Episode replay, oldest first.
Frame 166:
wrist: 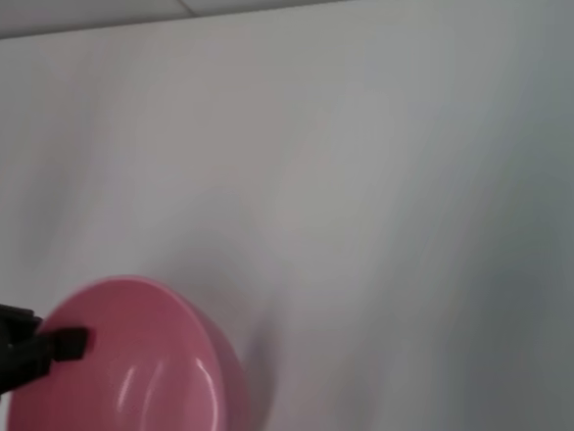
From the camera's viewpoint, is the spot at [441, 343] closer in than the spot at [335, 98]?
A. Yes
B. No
A. Yes
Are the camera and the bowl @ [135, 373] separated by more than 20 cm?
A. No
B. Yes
B. Yes
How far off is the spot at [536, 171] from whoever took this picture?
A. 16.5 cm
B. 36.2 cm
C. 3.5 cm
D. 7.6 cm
B. 36.2 cm
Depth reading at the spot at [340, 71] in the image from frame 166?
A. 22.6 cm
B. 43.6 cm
B. 43.6 cm
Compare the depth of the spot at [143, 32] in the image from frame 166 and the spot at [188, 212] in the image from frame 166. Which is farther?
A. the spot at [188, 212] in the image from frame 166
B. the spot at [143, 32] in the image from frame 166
B. the spot at [143, 32] in the image from frame 166
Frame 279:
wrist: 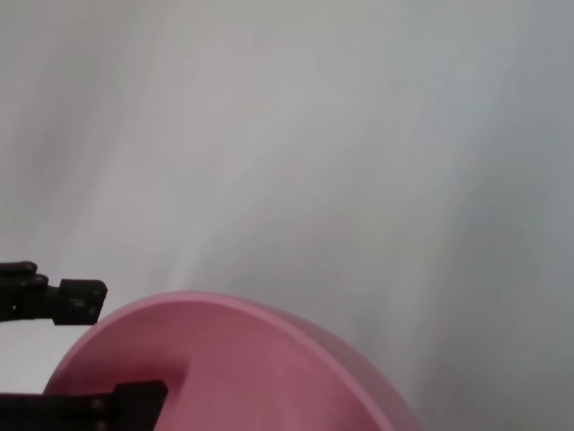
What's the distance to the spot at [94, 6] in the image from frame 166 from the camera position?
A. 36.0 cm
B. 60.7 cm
B. 60.7 cm
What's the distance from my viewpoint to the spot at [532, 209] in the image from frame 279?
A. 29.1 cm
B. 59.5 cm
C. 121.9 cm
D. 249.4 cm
A. 29.1 cm
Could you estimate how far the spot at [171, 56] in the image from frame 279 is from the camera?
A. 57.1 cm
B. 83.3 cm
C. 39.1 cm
C. 39.1 cm
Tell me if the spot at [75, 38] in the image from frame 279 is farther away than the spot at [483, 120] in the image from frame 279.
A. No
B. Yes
B. Yes
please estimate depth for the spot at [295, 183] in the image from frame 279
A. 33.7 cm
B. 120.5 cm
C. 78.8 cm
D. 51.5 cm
A. 33.7 cm
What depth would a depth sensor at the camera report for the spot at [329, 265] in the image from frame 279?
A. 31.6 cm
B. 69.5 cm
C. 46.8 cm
A. 31.6 cm
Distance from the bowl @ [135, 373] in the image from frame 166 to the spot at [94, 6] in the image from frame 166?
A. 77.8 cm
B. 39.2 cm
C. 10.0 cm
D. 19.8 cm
B. 39.2 cm
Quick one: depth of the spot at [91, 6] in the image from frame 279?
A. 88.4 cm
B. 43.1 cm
B. 43.1 cm
